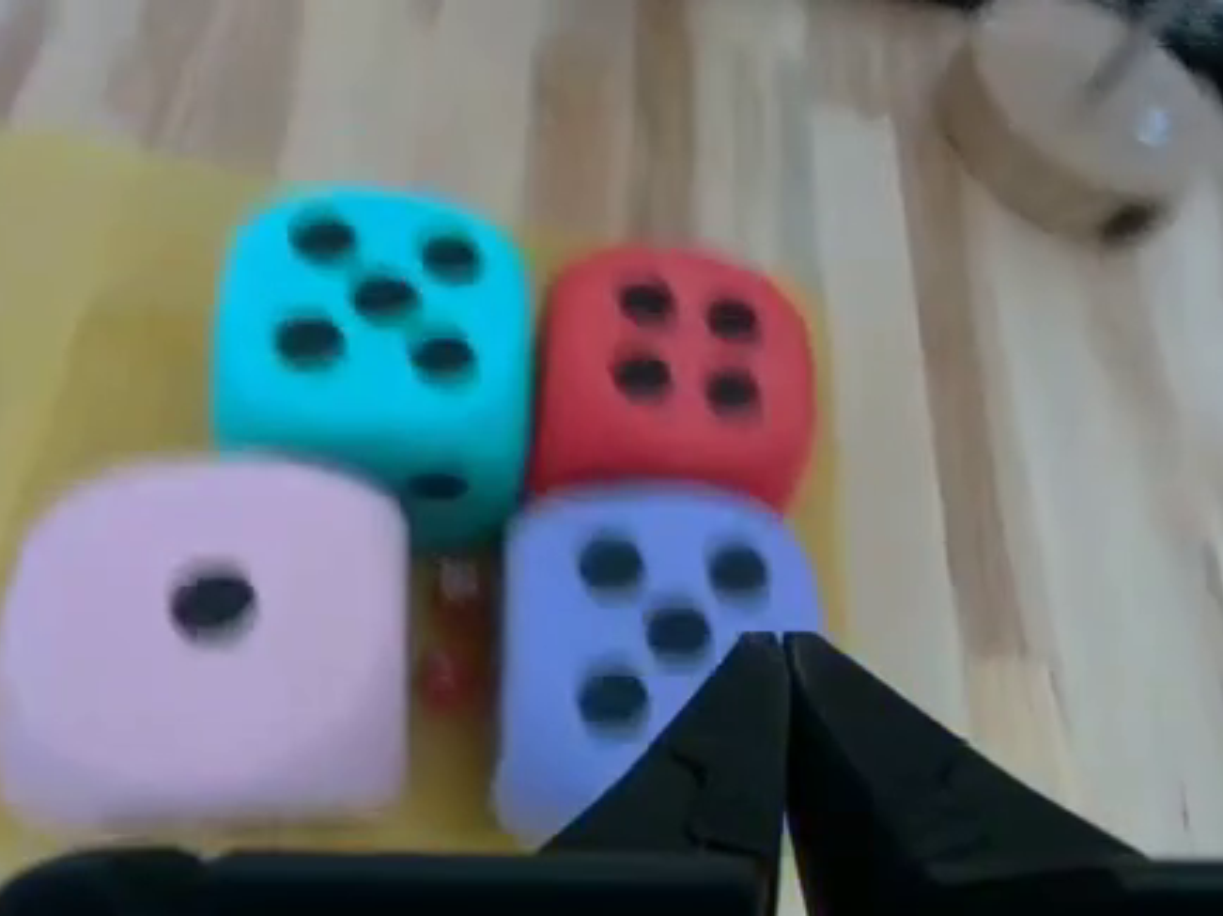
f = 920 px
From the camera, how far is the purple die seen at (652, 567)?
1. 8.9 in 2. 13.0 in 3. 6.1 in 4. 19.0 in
1
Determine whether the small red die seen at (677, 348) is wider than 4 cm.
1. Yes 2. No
1
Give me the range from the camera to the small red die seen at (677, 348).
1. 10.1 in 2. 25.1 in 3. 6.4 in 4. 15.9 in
1
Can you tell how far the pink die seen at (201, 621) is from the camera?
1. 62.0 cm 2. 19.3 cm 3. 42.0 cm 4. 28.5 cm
2
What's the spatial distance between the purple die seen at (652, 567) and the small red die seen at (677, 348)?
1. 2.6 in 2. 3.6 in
1
